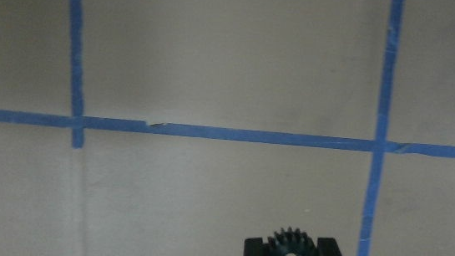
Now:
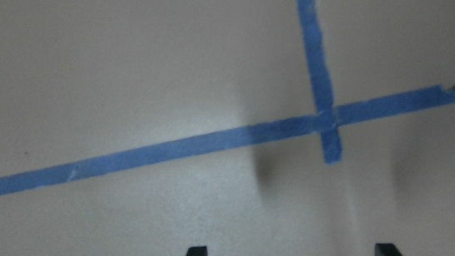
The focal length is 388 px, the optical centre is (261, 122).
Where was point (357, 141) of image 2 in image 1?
[93, 140]
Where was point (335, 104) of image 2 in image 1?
[84, 115]
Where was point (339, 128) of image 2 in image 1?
[84, 129]
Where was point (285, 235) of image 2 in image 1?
[39, 184]
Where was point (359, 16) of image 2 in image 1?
[107, 69]
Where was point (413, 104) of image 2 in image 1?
[129, 128]
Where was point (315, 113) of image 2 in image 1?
[70, 116]
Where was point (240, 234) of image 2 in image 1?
[11, 176]
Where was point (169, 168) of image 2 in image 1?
out of view
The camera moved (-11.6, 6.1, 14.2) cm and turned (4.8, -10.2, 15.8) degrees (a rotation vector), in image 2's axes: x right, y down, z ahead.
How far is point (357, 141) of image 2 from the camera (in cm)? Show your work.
In image 1: (93, 140)
Lens distortion: small
With the camera's turn undone = (93, 140) rotated by (-4.8, 10.2, -15.8) degrees = (183, 205)
Shift in x = 183 - 357 = -174 px
Pixels from centre = 183 - 261 = -78 px
Depth = (focal length · move right - pixels from centre · move ahead) / shift = (388 · (-11.6) - (-78) · 14.2) / (-174) = (-4500.8 - (-1107.6)) / (-174) = -3393.2 / (-174) = 19.5 cm
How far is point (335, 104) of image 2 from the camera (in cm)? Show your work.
In image 1: (84, 115)
Lens distortion: small
With the camera's turn undone = (84, 115) rotated by (-4.8, 10.2, -15.8) degrees = (169, 183)
Shift in x = 169 - 335 = -166 px
Pixels from centre = 169 - 261 = -92 px
Depth = (focal length · move right - pixels from centre · move ahead) / shift = (388 · (-11.6) - (-92) · 14.2) / (-166) = (-4500.8 - (-1306.4)) / (-166) = -3194.4 / (-166) = 19.2 cm
